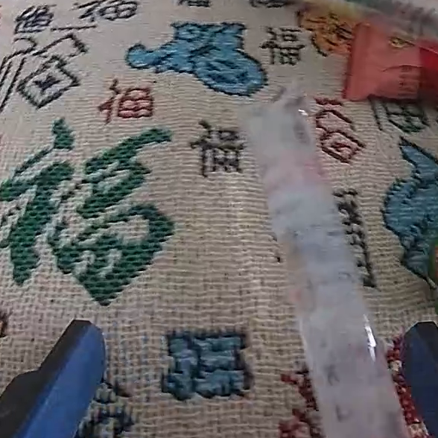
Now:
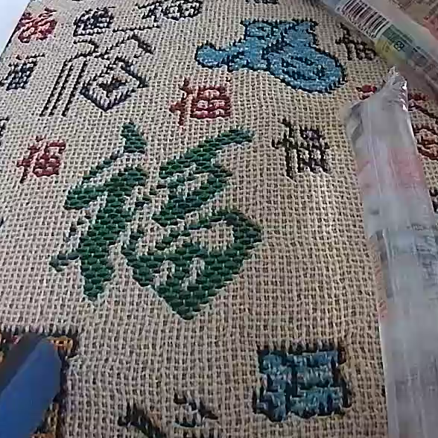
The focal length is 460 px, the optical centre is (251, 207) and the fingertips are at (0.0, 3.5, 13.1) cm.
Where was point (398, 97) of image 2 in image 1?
[306, 103]
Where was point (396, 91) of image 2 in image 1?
[305, 98]
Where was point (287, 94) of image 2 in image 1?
[208, 97]
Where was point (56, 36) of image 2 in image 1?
out of view
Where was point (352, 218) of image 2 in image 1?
[259, 215]
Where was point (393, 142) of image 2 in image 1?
[300, 146]
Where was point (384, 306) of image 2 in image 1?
[301, 298]
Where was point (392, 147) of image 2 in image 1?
[299, 151]
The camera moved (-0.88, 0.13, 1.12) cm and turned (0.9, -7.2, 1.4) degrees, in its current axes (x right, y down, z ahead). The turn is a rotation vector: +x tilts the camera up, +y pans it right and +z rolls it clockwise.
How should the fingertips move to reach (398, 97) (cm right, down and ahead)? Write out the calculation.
In image 1: (306, 103)
Lens distortion: too large to triangulate
Depth by eye ≈ 14.7 cm
Right of the camera ≈ 5.0 cm
Down from the camera ≈ -3.7 cm
From the fingertips = (right, down, depth) - fingertips = (5.0, -3.7, 14.7) - (0.0, 3.5, 13.1) = (5.0, -7.2, 1.6) cm
Between the fingers? no
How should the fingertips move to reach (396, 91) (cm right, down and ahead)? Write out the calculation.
In image 1: (305, 98)
Lens distortion: too large to triangulate
Depth by eye ≈ 14.9 cm
Right of the camera ≈ 5.0 cm
Down from the camera ≈ -4.0 cm
From the fingertips = (right, down, depth) - fingertips = (5.0, -4.0, 14.9) - (0.0, 3.5, 13.1) = (5.0, -7.5, 1.8) cm
Between the fingers? no
